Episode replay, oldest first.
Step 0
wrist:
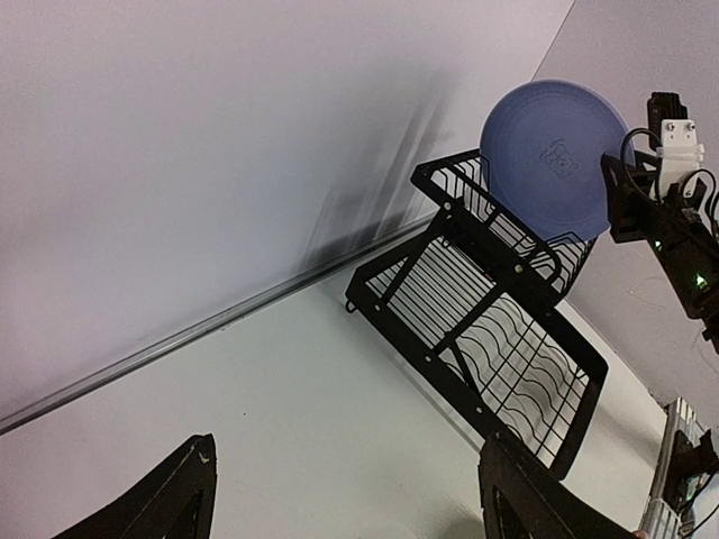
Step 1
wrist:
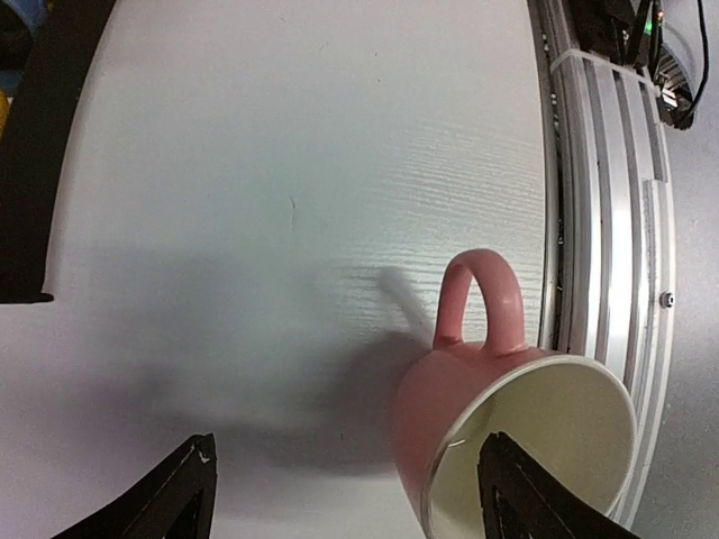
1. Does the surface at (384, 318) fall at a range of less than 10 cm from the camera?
nope
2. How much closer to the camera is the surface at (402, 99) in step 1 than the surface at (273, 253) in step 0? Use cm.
29.6 cm
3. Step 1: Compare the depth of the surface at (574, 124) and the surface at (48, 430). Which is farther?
the surface at (574, 124)
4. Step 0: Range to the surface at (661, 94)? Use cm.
around 22.0 cm
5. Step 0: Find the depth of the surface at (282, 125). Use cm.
around 35.2 cm
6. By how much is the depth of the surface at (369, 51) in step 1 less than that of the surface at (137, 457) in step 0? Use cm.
12.9 cm
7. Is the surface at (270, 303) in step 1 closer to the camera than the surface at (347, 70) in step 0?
yep
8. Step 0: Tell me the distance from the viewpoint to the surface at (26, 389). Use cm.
around 31.0 cm
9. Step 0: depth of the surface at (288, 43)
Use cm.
around 28.1 cm
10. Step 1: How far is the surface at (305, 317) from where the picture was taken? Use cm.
around 19.3 cm
